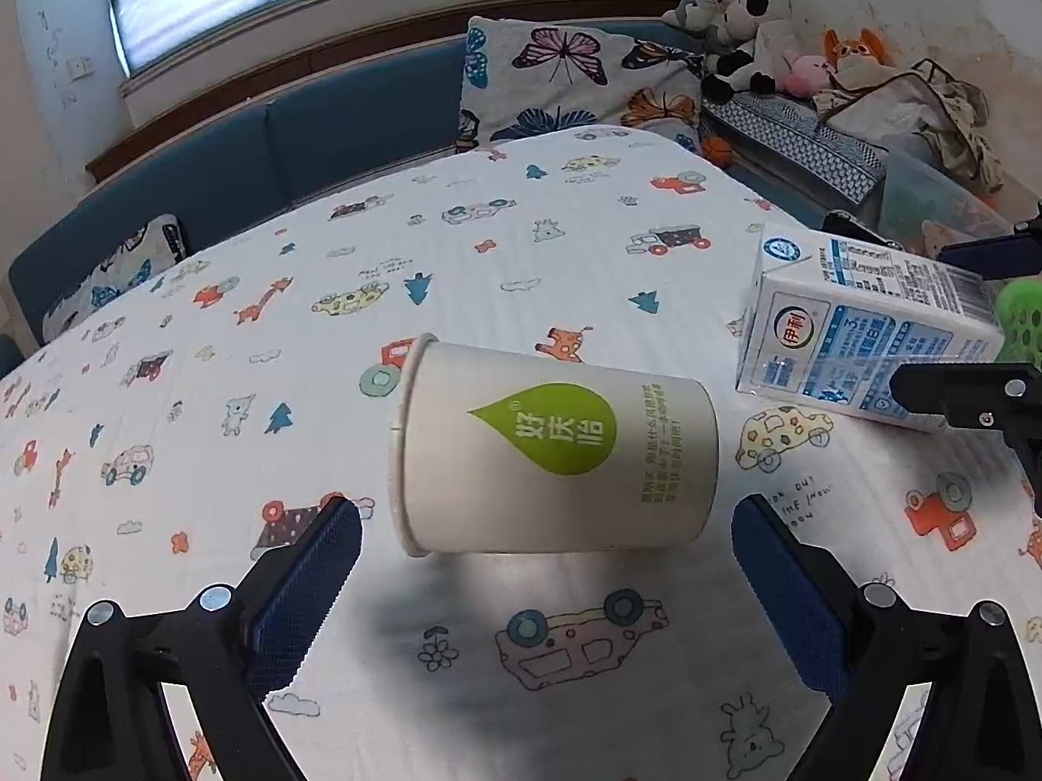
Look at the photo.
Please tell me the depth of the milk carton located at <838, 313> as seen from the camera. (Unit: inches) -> The camera is 6 in from the milk carton located at <838, 313>.
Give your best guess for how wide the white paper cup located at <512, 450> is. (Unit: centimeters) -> About 5 cm across.
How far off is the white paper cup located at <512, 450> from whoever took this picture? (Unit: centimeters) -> Maybe 11 cm.
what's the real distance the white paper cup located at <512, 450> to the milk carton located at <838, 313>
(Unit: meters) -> It comes to 0.12 m.
